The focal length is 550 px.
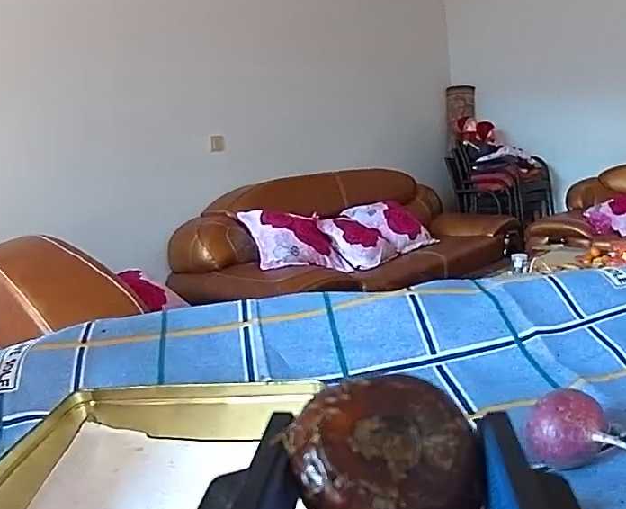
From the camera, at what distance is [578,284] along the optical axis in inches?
19.88

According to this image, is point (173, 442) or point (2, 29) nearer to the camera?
point (173, 442)

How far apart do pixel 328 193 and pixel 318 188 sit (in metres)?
0.07

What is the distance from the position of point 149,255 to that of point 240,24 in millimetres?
1447

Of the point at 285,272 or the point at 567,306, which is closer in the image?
the point at 567,306

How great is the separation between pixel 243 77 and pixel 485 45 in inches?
92.90

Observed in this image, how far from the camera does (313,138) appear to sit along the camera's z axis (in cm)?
351.6

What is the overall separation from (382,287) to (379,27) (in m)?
2.34

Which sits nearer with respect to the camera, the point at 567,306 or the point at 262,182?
the point at 567,306

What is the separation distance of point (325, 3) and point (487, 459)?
3862 mm

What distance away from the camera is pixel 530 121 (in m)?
4.16

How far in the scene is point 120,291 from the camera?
51.65 inches

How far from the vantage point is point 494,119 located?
172.30 inches

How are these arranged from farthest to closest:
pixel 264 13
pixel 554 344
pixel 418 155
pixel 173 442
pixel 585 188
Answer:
1. pixel 418 155
2. pixel 585 188
3. pixel 264 13
4. pixel 554 344
5. pixel 173 442

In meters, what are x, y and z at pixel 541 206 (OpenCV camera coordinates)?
(1.758, -0.390, 3.988)

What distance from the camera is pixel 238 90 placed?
3088 mm

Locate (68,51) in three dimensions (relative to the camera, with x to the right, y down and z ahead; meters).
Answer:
(-1.197, -0.975, 2.343)

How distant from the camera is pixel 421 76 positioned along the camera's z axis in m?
4.30

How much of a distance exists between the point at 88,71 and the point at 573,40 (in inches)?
138.91

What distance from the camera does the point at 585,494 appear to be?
0.26 m

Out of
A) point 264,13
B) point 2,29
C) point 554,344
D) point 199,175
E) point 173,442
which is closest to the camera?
point 173,442

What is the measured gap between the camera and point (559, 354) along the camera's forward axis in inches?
16.89

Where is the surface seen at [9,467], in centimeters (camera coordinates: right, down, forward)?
(-18.8, 12.3, 27.9)
